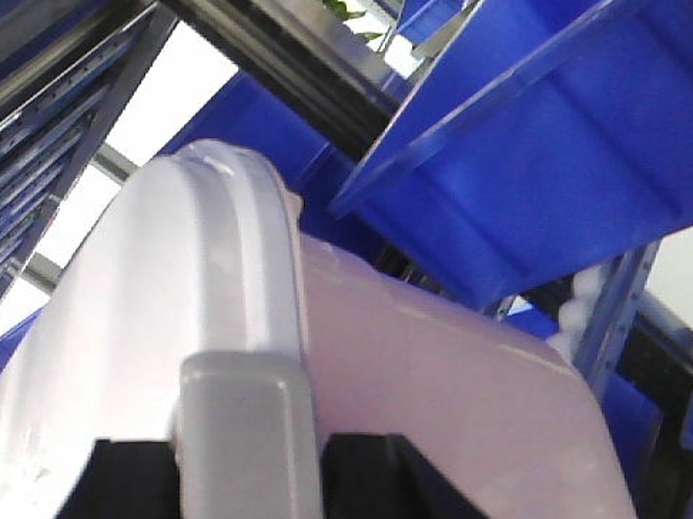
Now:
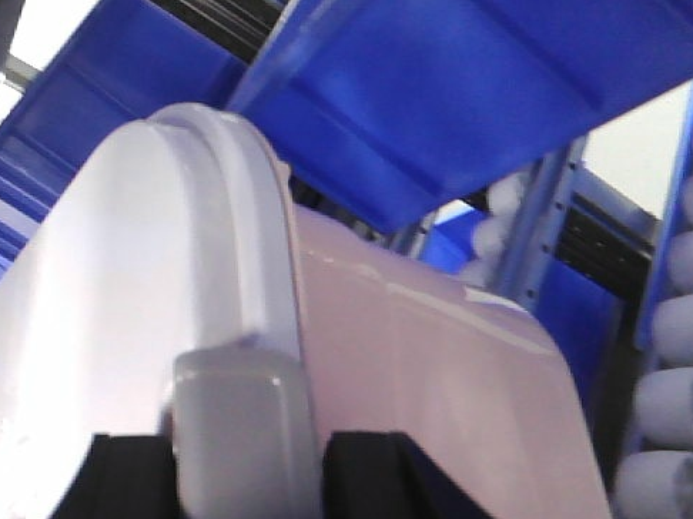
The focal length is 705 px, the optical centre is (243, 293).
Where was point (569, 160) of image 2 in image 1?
[646, 259]
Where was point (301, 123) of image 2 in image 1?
[409, 207]
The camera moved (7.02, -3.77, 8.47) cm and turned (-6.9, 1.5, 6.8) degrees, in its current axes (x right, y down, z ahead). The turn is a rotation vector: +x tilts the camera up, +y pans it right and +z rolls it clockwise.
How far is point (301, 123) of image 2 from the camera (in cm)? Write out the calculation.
In image 1: (409, 207)
Lens distortion: small
Without the rotation = (409, 207) rotated by (6.9, -1.5, -6.8) degrees = (377, 102)
Parallax in x = 377 - 301 = 76 px
Pixels from centre = 377 - 243 = 134 px
Depth = (focal length · move right - pixels from centre · move ahead) / parallax = (705 · 7.02 - 134 · 8.47) / 76 = (4949.1 - 1134.98) / 76 = 3814.12 / 76 = 50.2 cm
